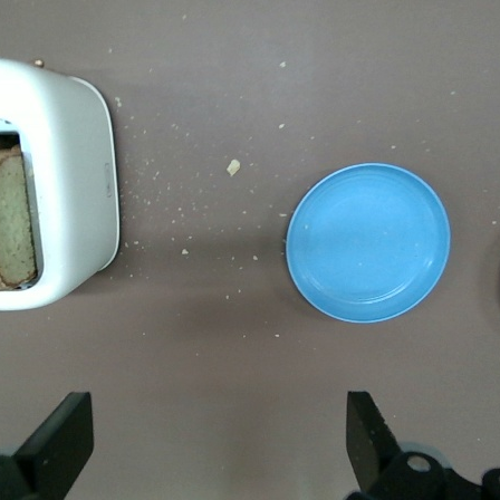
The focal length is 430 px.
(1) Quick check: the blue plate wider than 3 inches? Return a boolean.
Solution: True
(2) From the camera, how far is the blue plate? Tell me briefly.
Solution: The camera is separated from the blue plate by 21.2 inches.
